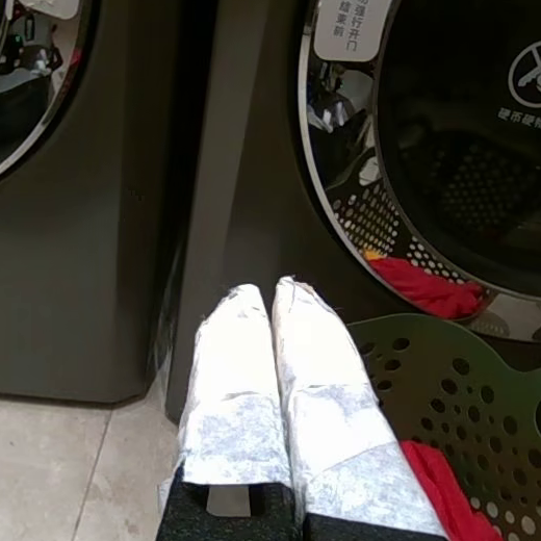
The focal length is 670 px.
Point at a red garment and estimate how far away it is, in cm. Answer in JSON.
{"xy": [448, 300], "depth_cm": 67.7}
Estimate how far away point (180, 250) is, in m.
0.765
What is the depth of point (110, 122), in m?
0.624
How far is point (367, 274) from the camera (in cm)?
67.2
